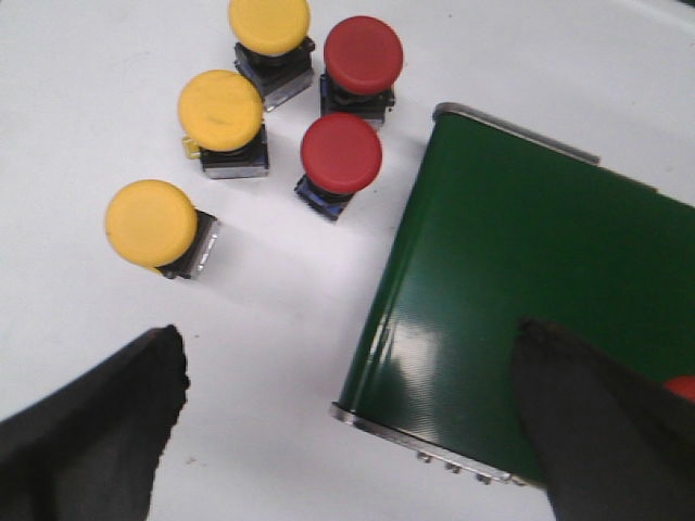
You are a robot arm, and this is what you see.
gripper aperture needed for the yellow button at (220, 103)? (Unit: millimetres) roughly 37 millimetres
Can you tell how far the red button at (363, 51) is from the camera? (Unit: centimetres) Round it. roughly 25 centimetres
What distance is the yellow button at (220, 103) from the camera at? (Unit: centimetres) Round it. roughly 24 centimetres
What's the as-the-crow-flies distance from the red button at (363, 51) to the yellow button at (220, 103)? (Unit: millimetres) roughly 70 millimetres
